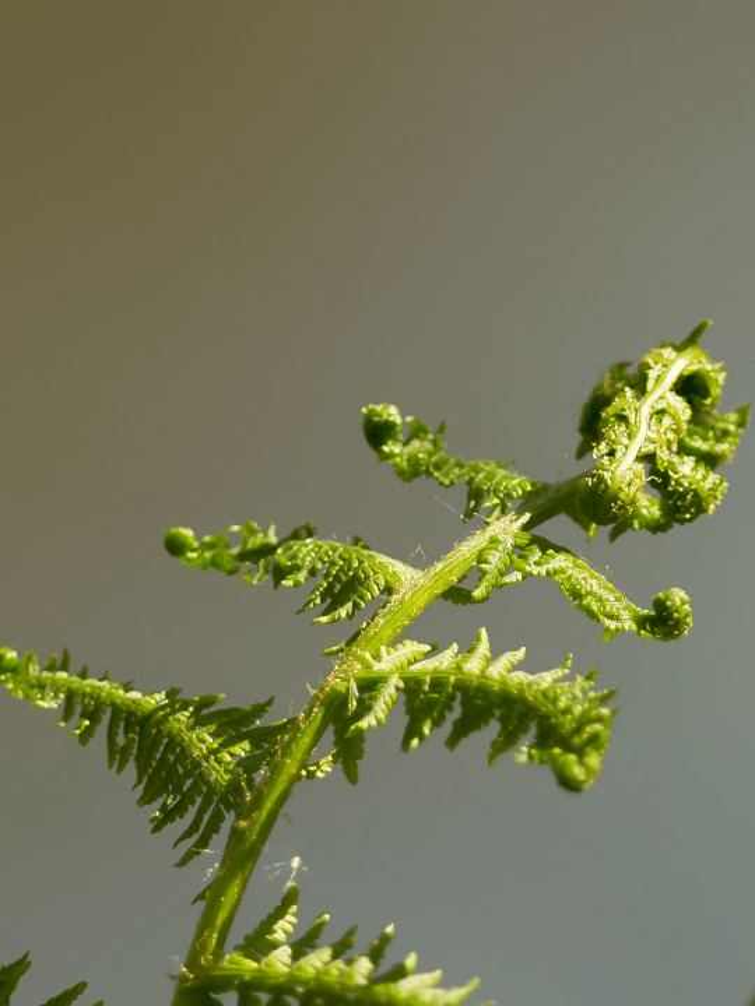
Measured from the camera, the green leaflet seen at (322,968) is 16.8 cm away.
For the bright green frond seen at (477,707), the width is 1.7 cm.
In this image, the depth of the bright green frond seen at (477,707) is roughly 18.7 cm.
